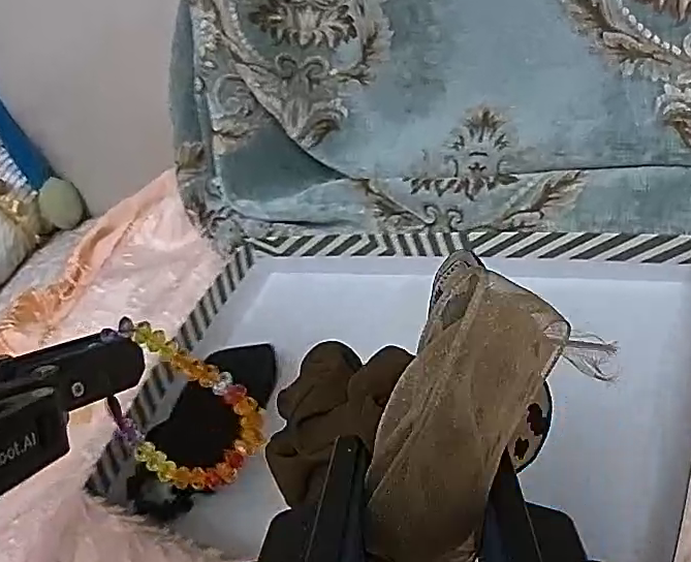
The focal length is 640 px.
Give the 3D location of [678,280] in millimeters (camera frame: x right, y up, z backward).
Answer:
(186, 1, -323)

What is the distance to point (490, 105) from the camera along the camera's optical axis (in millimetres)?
429

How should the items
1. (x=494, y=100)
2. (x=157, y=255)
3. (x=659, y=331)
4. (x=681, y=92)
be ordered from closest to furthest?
(x=659, y=331) → (x=681, y=92) → (x=494, y=100) → (x=157, y=255)

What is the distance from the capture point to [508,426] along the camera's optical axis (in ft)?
0.36

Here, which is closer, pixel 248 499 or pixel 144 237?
pixel 248 499

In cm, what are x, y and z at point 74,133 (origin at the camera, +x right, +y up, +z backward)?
(-36.6, 19.7, -78.7)

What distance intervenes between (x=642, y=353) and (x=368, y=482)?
24.7 cm

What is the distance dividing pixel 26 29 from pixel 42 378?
0.71 m

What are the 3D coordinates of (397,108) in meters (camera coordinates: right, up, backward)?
(0.038, 0.133, -0.479)

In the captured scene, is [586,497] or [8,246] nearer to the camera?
[586,497]

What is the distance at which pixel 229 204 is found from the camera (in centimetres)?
54.8

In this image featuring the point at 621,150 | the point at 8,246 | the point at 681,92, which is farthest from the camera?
the point at 8,246

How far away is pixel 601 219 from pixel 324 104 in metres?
0.24

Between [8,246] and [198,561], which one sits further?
[8,246]

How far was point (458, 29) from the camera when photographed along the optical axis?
41.7 centimetres

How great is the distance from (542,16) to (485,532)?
36.7cm

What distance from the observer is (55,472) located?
0.43 metres

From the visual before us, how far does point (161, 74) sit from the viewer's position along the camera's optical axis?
650mm

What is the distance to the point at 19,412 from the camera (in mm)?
146

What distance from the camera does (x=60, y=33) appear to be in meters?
0.68

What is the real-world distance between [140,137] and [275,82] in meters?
0.31

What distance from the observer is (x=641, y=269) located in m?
0.33

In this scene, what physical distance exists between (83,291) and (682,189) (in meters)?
0.53
